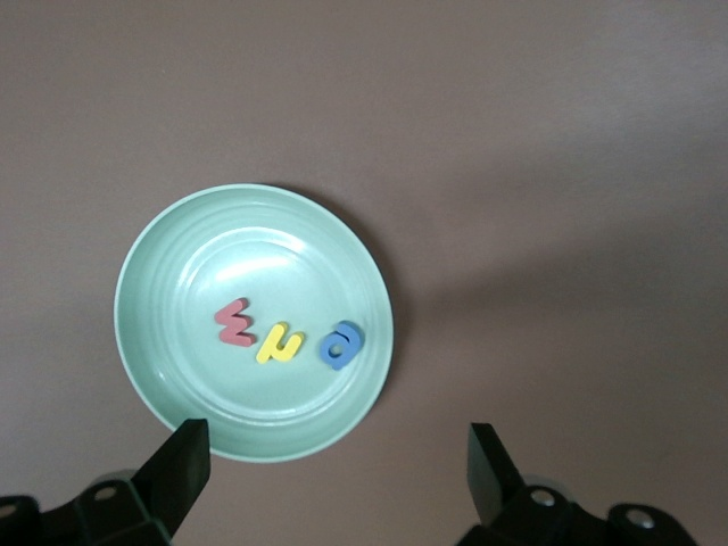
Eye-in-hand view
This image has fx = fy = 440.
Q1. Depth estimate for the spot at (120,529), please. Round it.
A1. Somewhere near 9cm.

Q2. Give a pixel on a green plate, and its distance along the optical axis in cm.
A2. (154,255), 31cm

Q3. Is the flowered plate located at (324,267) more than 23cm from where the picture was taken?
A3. I don't see any flowered plate in this image.

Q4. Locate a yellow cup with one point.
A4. I can't tell, because I don't see any yellow cup.

